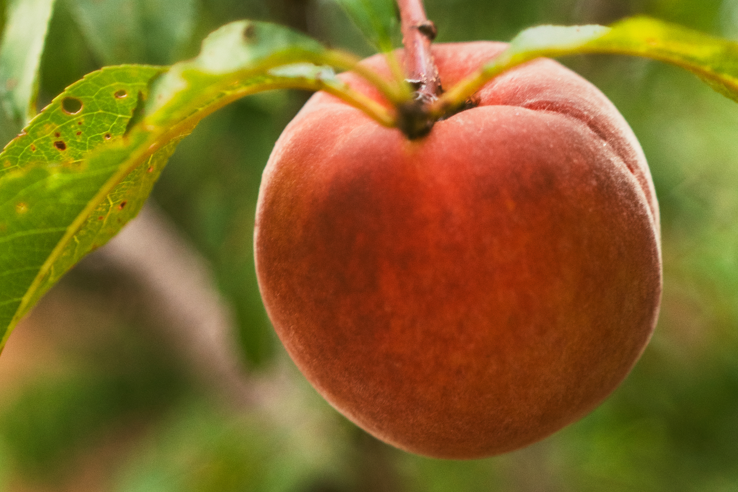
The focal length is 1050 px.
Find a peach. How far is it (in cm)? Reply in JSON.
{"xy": [461, 259], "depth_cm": 16.9}
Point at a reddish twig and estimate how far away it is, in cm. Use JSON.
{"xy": [409, 13], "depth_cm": 19.9}
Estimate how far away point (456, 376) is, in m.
0.17
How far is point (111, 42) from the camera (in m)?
0.23
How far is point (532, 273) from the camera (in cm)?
16.8
